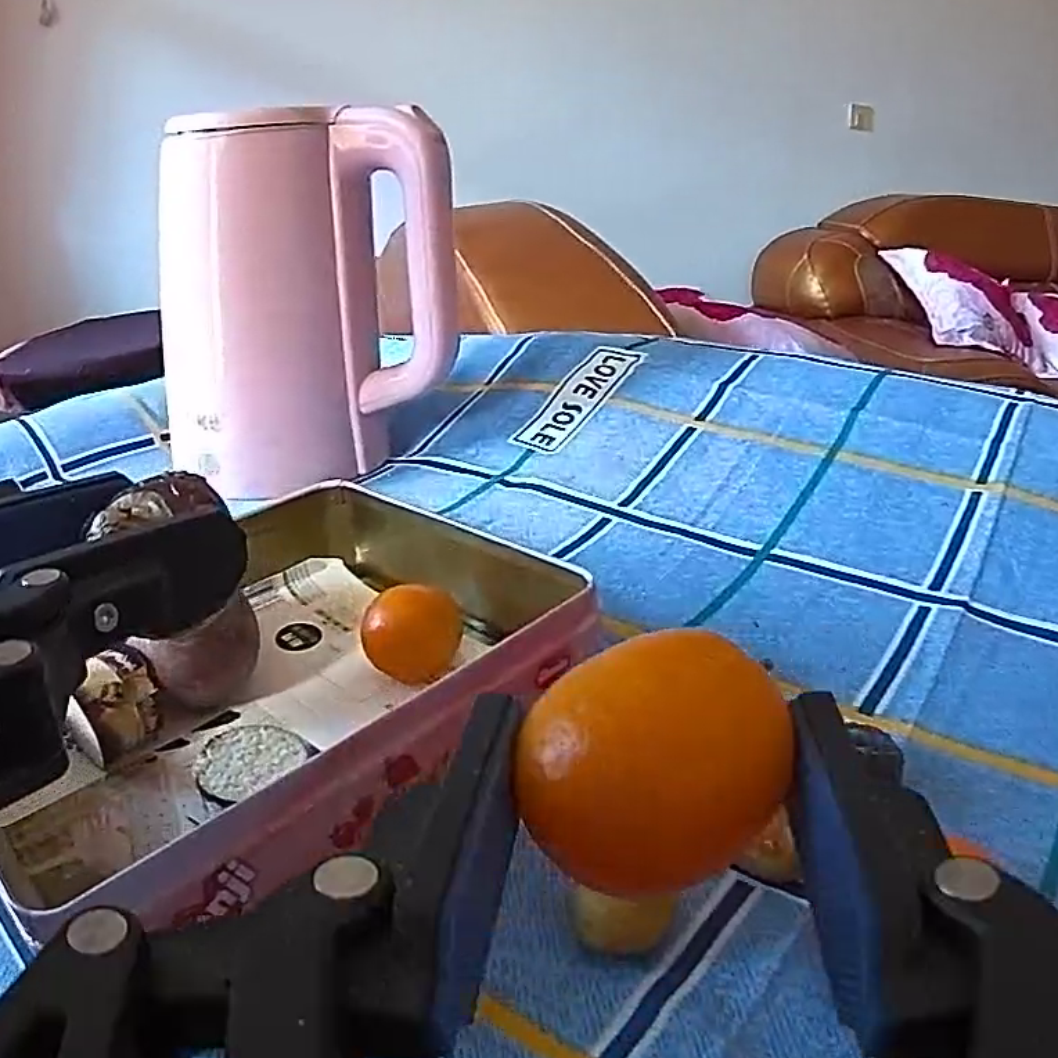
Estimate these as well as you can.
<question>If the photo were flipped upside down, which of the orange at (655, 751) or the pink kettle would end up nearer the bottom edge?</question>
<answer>The pink kettle</answer>
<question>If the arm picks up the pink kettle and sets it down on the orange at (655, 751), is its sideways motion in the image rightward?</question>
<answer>Yes</answer>
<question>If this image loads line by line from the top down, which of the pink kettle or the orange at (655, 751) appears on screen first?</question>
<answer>The pink kettle</answer>
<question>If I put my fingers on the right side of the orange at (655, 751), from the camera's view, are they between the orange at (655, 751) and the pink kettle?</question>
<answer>No</answer>
